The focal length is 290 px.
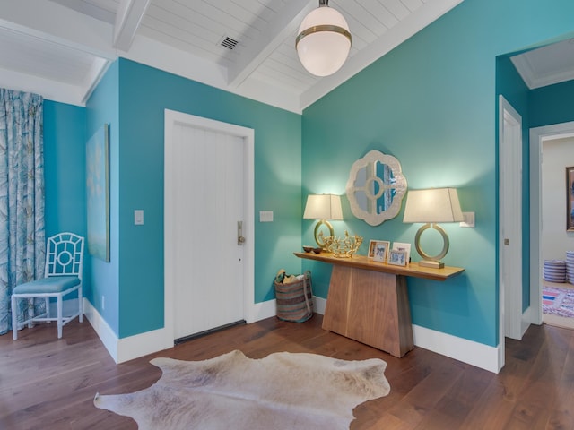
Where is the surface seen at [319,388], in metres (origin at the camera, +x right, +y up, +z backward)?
(0.23, -1.23, -2.07)

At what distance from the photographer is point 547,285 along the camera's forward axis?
4922 millimetres

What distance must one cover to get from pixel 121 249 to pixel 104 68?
1669 mm

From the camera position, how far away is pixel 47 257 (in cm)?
329

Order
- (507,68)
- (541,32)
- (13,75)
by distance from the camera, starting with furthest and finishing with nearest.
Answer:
(13,75) → (507,68) → (541,32)

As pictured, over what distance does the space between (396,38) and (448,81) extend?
27.0 inches

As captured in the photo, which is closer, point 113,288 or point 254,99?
point 113,288

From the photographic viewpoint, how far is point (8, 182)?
10.0 ft

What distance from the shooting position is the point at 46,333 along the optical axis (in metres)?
3.04

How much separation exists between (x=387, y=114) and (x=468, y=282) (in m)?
1.76

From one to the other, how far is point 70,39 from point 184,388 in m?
2.75

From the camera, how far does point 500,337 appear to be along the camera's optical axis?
92.7 inches

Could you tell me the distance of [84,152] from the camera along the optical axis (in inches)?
141

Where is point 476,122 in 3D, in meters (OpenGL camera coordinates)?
(1.56, 0.76, -2.41)

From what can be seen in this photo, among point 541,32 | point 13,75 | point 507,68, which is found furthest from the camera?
point 13,75

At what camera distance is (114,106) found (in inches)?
100

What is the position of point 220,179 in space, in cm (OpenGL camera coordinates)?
(-72, 38, -315)

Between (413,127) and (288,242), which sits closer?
(413,127)

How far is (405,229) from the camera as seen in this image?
9.30 feet

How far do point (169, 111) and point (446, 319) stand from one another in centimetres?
312

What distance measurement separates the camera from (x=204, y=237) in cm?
304

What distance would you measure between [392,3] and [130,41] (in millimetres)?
2208
